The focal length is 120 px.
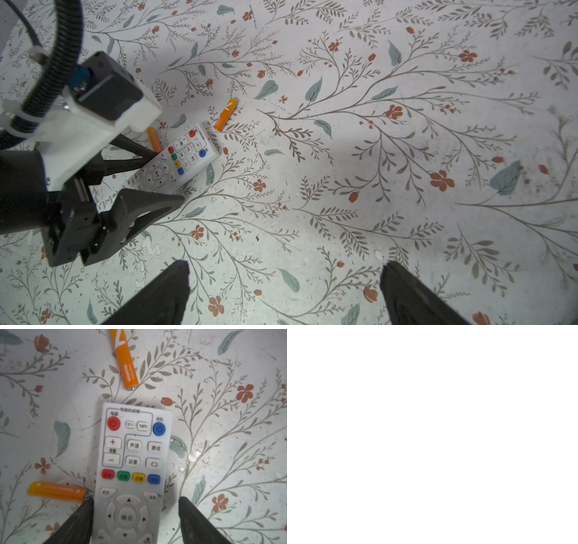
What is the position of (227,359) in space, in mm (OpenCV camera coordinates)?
(65, -55, 95)

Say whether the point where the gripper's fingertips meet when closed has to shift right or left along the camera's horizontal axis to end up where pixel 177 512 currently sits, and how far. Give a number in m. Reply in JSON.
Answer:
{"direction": "right", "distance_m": 0.035}

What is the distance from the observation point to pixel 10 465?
0.311 ft

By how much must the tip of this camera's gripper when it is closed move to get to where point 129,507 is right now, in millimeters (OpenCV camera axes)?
(-5, -4, -10)

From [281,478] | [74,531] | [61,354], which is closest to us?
[74,531]

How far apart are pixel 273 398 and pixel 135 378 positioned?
0.111 meters

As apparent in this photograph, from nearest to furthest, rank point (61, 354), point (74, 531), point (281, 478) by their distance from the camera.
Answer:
point (74, 531), point (61, 354), point (281, 478)

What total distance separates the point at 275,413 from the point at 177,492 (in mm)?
100

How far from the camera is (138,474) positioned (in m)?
0.082

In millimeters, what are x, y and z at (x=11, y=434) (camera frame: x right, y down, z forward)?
(-106, -1, 92)

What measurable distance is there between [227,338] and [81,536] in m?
0.162

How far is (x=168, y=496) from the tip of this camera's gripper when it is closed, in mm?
28

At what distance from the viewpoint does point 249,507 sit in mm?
110

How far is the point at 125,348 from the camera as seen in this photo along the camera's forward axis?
0.269ft

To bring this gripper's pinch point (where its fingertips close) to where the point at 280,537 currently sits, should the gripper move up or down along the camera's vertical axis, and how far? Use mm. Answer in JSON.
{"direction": "down", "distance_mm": 34}

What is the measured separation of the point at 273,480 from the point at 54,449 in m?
0.185

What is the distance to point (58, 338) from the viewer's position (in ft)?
0.284

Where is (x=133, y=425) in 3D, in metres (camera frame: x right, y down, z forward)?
(-0.007, -0.007, 0.080)

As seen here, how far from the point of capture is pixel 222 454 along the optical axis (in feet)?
0.339

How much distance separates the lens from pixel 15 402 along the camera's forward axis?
0.294ft

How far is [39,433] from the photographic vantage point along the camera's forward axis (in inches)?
3.67

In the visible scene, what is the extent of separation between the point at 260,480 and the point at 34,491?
18.4cm

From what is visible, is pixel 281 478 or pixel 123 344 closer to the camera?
pixel 123 344

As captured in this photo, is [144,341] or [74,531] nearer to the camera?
[74,531]

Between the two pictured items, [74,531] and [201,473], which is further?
[201,473]

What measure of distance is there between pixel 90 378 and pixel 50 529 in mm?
126

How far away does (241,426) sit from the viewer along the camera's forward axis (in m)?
0.102
